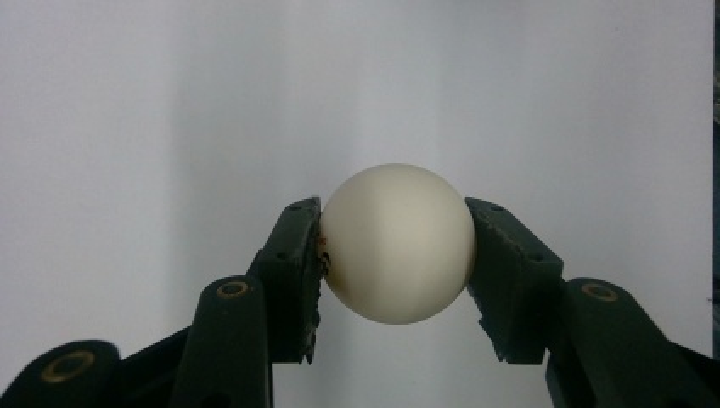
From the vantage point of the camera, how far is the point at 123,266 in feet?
0.820

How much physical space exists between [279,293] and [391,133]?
179 millimetres

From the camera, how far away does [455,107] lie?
22.7cm

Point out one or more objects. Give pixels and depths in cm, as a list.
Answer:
- white ball [396, 243]: 7.2 cm

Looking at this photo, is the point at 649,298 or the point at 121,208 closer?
the point at 649,298

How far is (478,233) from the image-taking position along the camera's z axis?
0.264 ft

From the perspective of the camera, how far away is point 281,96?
0.237m

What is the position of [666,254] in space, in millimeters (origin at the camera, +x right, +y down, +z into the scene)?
(181, 30, 216)

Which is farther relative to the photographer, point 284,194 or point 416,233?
point 284,194

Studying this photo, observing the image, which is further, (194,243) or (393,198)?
(194,243)

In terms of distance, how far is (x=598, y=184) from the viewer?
21.9 centimetres

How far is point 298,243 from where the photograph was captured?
70mm

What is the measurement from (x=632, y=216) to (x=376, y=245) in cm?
21.6

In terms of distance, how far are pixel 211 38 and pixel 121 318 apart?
0.199 m

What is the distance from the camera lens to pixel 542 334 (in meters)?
0.064

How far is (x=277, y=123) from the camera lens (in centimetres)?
23.8

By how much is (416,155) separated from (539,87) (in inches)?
3.29

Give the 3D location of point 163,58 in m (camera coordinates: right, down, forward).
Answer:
(-0.131, -0.097, 0.244)
